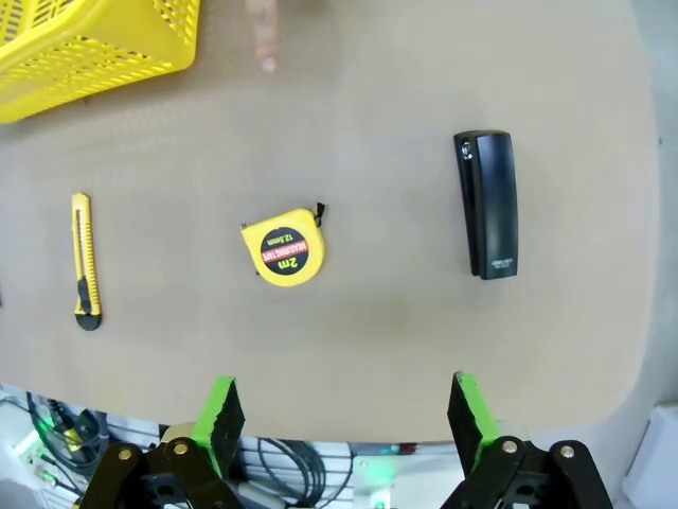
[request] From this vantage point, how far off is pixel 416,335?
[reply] Depth: 32.8 cm.
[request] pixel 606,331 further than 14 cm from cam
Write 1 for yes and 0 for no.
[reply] 1
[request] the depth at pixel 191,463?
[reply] 8.3 cm.
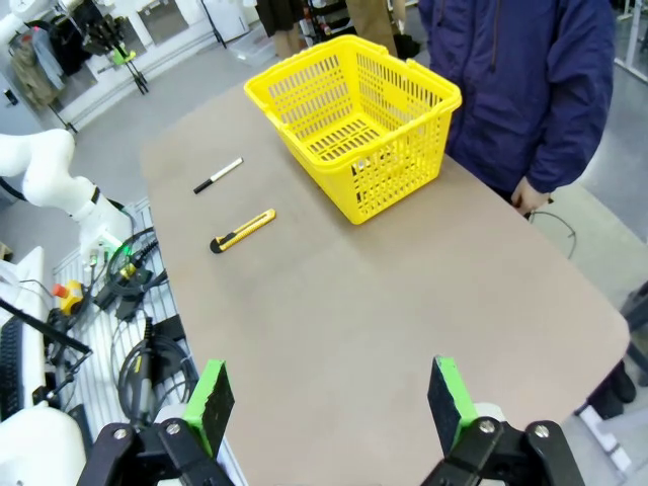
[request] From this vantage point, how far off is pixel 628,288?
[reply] Depth: 124.2 cm.
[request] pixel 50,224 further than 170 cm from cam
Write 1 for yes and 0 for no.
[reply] 1
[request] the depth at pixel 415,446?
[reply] 42.7 cm.
